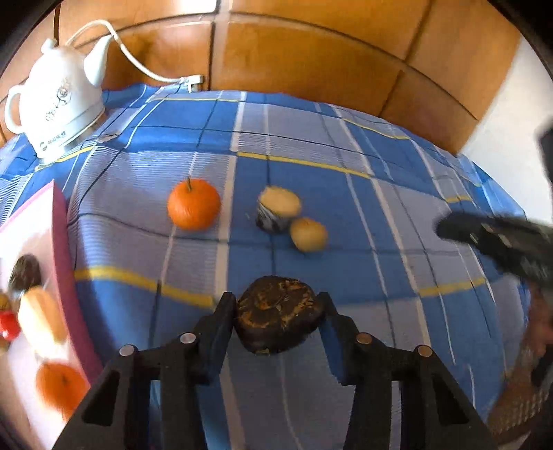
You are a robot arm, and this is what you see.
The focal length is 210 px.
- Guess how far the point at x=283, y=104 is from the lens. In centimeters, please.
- About 30.8 cm from the camera.
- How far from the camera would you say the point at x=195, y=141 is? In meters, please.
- The depth is 0.212 m.
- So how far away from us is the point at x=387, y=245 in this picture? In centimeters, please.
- Its depth is about 19.1 cm.
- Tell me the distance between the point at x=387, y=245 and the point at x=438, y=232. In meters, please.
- My estimate is 0.062 m.
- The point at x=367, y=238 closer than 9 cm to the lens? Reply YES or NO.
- NO
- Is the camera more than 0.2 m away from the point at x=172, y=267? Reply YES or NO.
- NO
